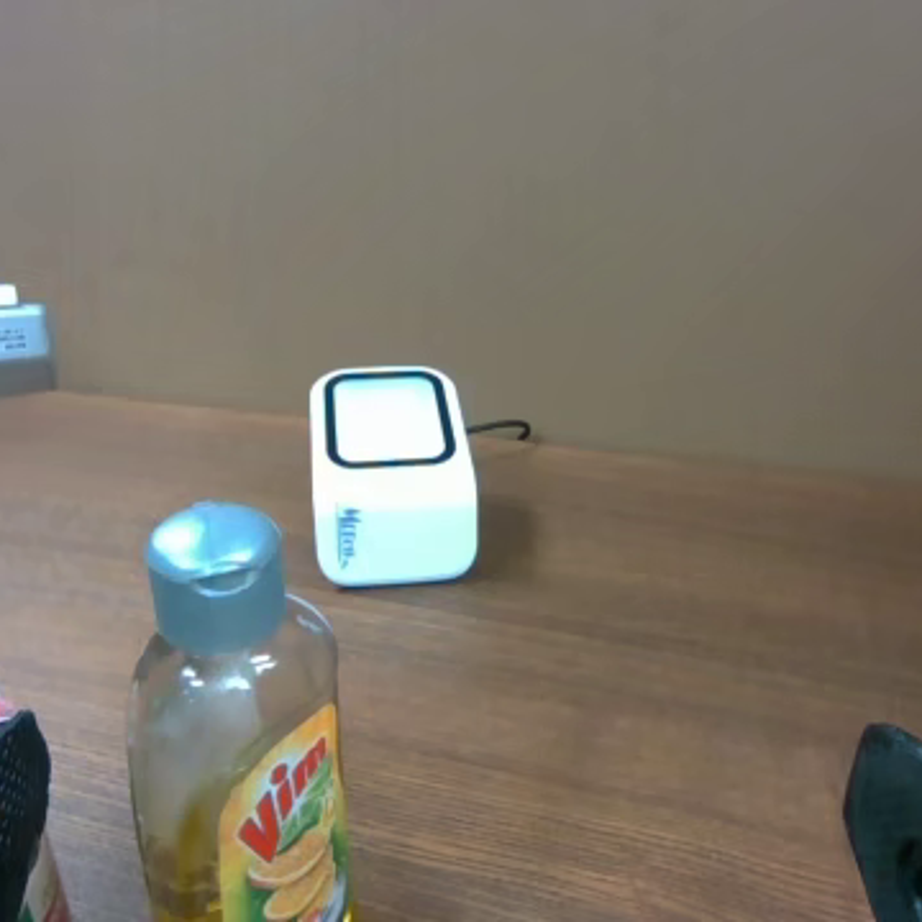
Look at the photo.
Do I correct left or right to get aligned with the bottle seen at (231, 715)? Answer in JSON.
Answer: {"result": "left"}
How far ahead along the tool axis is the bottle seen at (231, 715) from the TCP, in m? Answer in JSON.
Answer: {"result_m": 0.083}
